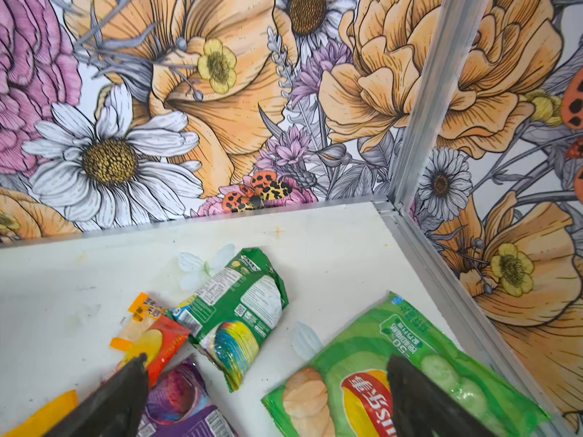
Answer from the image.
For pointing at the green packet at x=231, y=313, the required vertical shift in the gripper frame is down.
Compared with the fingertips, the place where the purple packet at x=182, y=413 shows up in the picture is lower.
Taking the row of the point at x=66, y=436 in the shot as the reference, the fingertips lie above it.
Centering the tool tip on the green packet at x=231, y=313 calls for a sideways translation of 0.04 meters to the left.
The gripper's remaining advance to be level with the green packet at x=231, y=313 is 0.18 meters.
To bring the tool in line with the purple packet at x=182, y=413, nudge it left.
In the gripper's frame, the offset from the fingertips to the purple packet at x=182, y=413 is 0.08 meters to the left, 0.18 meters down and 0.08 meters forward.
